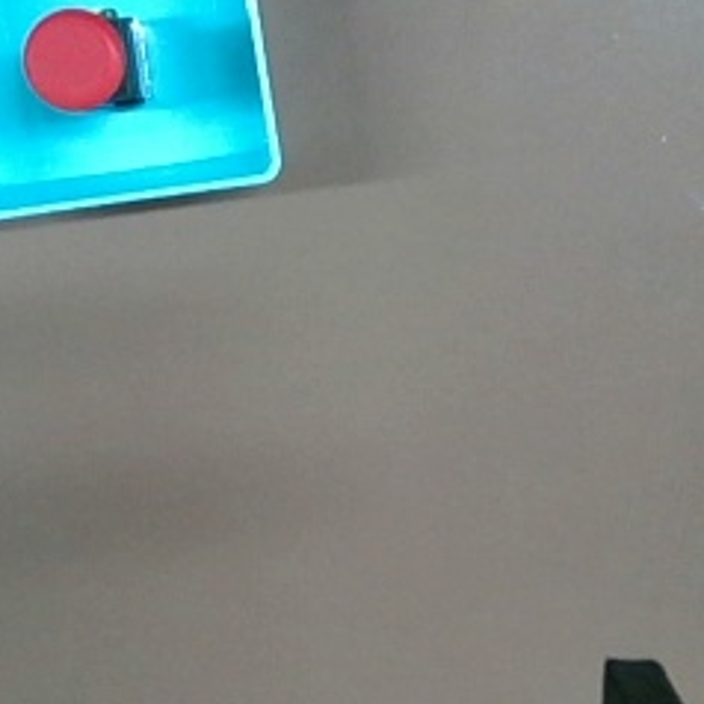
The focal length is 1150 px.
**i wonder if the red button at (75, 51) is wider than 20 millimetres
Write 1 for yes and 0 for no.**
1

